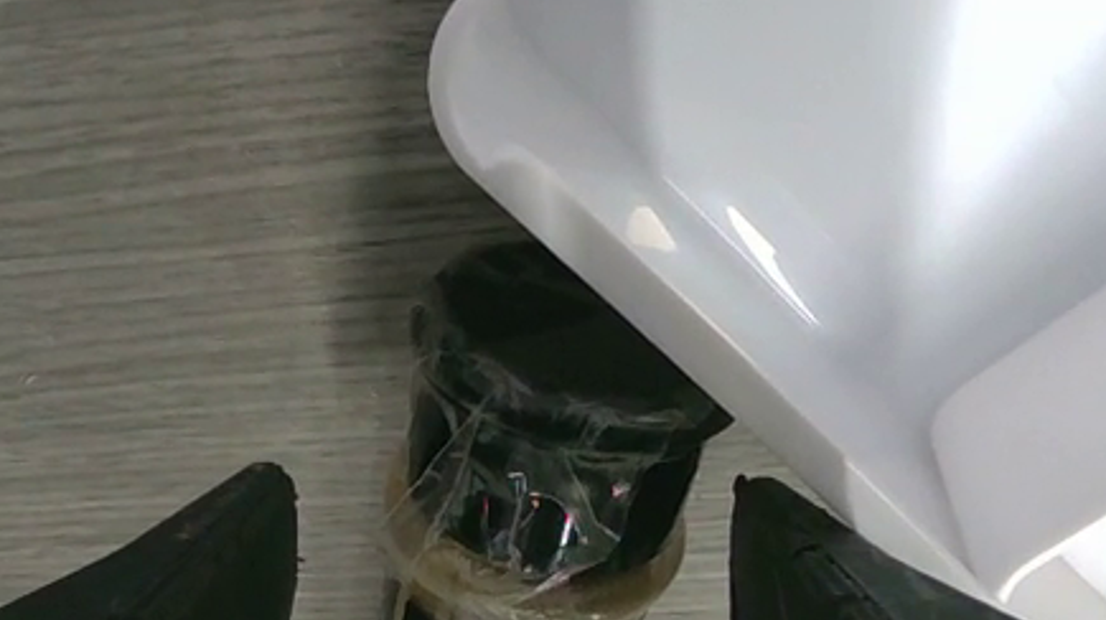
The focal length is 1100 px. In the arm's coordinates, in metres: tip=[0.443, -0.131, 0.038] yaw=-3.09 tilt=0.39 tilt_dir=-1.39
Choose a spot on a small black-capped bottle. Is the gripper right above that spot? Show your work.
Small black-capped bottle: at (530, 613)
Spot straight below the gripper: (509, 483)
Offset right in the image ~ 0.004 m
Offset up in the image ~ -0.003 m
Image right, in the arm's axes = (cos(yaw), sin(yaw)) = (cos(-3.09), sin(-3.09)) = (-0.999, -0.052)
Image up, in the arm's axes = (-sin(yaw), cos(yaw)) = (0.052, -0.999)
Move = offset right * image right + offset up * image up = 0.004 * (-0.999, -0.052) + (-0.003) * (0.052, -0.999) = (-0.004, 0.003) m
New position = tip + move = (0.443, -0.131) + (-0.004, 0.003) = (0.439, -0.128) m
Length of the move = sqrt((-0.004)**2 + 0.003**2) = 0.005 m
Lined up (within 0.02 m)? 0.005 < 0.02, so yes
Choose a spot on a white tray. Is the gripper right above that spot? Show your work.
White tray: at (573, 146)
Spot straight below the gripper: (509, 483)
Offset right in the image ~ 0.009 m
Offset up in the image ~ 0.052 m
Image right, in the arm's axes = (cos(yaw), sin(yaw)) = (cos(-3.09), sin(-3.09)) = (-0.999, -0.052)
Image up, in the arm's axes = (-sin(yaw), cos(yaw)) = (0.052, -0.999)
Move = offset right * image right + offset up * image up = 0.009 * (-0.999, -0.052) + 0.052 * (0.052, -0.999) = (-0.006, -0.052) m
New position = tip + move = (0.443, -0.131) + (-0.006, -0.052) = (0.437, -0.183) m
Length of the move = sqrt((-0.006)**2 + (-0.052)**2) = 0.052 m
Lined up (within 0.02 m)? 0.052 >= 0.02, so no
